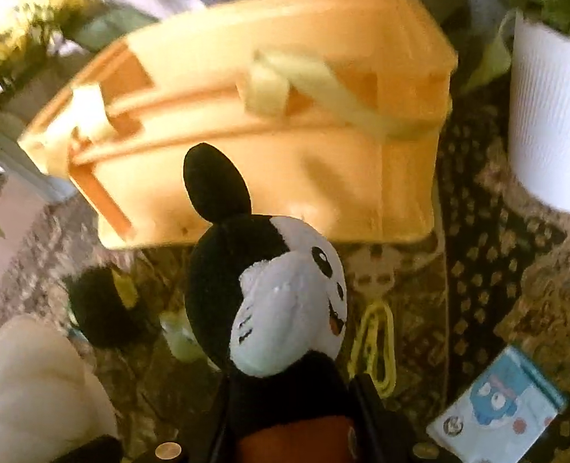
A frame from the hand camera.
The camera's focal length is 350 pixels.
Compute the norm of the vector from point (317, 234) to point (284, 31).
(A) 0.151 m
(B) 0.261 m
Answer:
(B) 0.261 m
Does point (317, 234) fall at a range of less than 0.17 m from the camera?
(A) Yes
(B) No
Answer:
(A) Yes
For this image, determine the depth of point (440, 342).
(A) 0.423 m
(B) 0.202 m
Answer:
(B) 0.202 m
